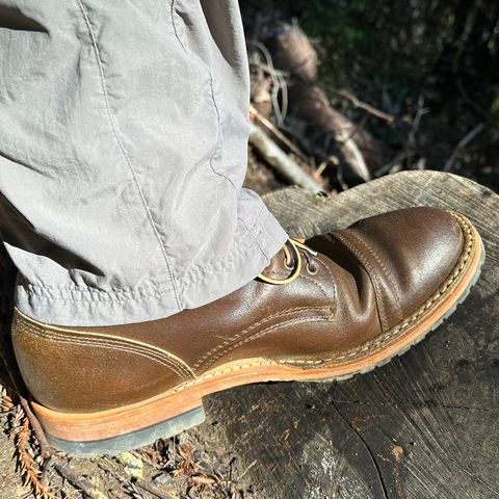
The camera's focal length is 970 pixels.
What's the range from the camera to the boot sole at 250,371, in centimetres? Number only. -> 61.9
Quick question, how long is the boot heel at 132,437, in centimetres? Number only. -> 9.1
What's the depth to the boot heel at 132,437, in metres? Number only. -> 0.596
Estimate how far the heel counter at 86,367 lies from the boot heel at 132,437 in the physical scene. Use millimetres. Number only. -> 67
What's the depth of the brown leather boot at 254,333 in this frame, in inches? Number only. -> 23.5
